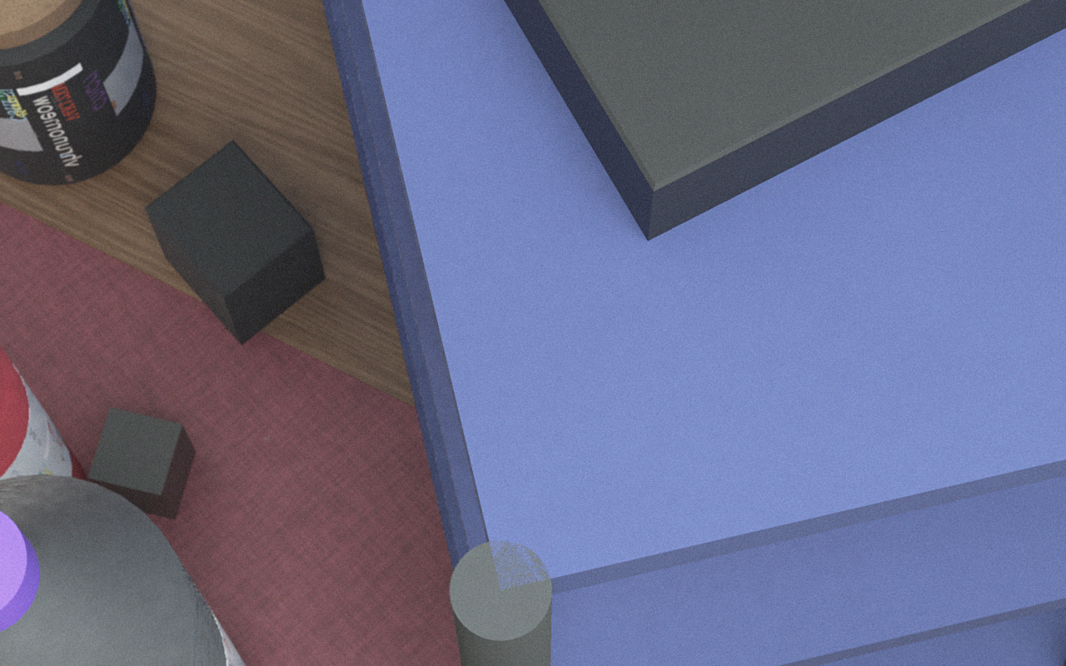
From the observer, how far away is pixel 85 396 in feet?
3.00

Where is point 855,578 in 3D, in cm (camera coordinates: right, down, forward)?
(7.8, 5.9, 57.1)

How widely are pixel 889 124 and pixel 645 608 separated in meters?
0.17

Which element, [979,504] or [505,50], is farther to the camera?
[979,504]

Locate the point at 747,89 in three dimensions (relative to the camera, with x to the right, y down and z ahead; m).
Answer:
(0.038, -0.043, 0.422)

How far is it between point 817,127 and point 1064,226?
0.05m

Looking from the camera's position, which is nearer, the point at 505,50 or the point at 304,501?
the point at 505,50

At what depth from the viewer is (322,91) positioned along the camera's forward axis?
3.127 ft

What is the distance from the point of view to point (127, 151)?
36.85 inches

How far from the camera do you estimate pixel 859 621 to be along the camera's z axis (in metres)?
0.57

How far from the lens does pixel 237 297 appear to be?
0.88m

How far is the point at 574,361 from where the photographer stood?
1.419 feet

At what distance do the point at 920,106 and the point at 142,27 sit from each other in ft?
1.87

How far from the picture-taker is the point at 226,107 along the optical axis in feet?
3.12

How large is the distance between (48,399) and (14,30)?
0.534 ft

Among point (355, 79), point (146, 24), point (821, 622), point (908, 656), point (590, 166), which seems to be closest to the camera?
point (590, 166)

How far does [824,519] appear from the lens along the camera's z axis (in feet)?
1.40
